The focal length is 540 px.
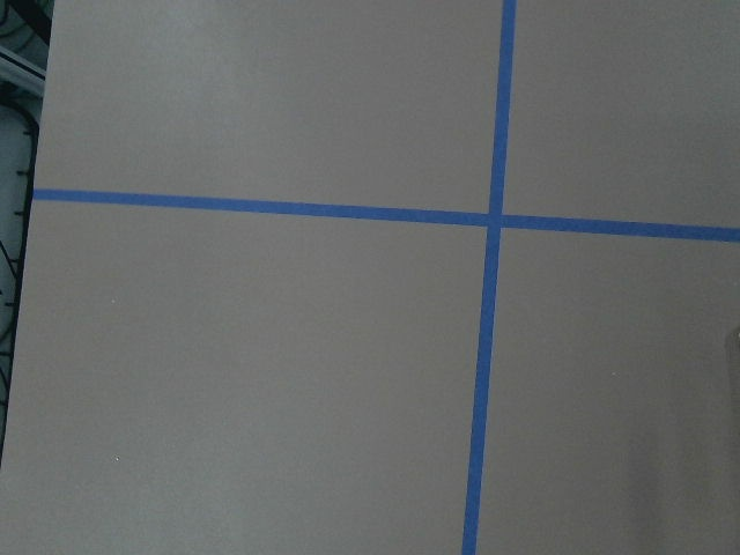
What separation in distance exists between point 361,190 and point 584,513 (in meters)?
0.286

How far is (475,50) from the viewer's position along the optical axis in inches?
16.11

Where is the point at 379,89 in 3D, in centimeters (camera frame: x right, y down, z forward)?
(0.7, -14.9, 41.9)

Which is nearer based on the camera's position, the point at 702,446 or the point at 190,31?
the point at 702,446

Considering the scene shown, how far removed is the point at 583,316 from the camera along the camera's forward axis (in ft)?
1.270

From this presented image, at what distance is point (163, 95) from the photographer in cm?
44.8

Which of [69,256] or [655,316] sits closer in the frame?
[655,316]

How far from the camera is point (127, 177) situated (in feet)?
1.474

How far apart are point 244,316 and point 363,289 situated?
0.098 metres

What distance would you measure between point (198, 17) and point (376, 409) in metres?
0.352

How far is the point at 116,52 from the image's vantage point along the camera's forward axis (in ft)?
1.500

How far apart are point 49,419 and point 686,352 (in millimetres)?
499

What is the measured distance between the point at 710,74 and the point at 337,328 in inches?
12.89

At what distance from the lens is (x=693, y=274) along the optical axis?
37.7 cm

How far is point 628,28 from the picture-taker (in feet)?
1.286

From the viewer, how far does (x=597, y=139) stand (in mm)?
392

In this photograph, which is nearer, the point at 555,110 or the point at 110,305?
the point at 555,110

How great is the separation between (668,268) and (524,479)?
0.596 feet

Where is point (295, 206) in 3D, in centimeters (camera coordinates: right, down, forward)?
(-5.9, -5.9, 42.5)

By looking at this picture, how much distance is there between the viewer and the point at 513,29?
40.5cm

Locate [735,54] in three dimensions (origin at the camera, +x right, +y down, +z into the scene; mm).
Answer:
(260, -161, 379)
